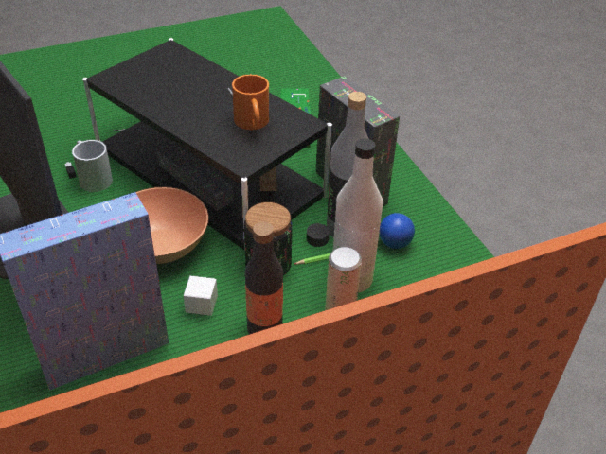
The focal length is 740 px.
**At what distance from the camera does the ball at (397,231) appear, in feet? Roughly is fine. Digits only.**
4

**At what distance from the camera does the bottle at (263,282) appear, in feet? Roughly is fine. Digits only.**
4

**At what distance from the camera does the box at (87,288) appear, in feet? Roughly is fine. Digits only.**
3

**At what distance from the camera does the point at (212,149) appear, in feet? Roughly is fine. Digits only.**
4

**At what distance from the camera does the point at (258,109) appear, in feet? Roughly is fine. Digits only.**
4

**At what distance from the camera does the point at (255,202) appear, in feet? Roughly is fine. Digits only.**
5

